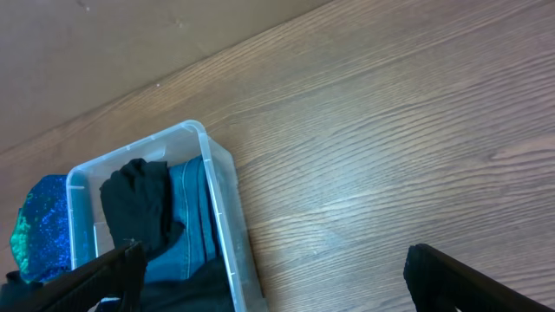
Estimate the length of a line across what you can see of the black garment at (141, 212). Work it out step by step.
Real span ≈ 16.5 cm
Edge pixels: (128, 163), (154, 258)
Span in pixels = √((154 - 128)² + (258 - 163)²) = 98 px
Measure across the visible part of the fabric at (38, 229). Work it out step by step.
Real span ≈ 20.3 cm
Edge pixels: (36, 185), (42, 281)
Span in pixels = √((42 - 36)² + (281 - 185)²) = 96 px
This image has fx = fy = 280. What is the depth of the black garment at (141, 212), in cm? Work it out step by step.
Distance = focal length · real span / span in pixels = 280 · 16.5 / 98 = 47.1 cm
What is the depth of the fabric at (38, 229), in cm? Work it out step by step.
Distance = focal length · real span / span in pixels = 280 · 20.3 / 96 = 59.2 cm
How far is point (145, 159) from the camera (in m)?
0.491
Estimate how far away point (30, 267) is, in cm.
56.6
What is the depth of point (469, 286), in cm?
6.5
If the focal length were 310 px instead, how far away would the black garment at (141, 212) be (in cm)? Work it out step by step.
Distance = focal length · real span / span in pixels = 310 · 16.5 / 98 = 52.2 cm
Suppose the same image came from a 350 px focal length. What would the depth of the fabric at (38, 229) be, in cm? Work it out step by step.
Distance = focal length · real span / span in pixels = 350 · 20.3 / 96 = 74.0 cm
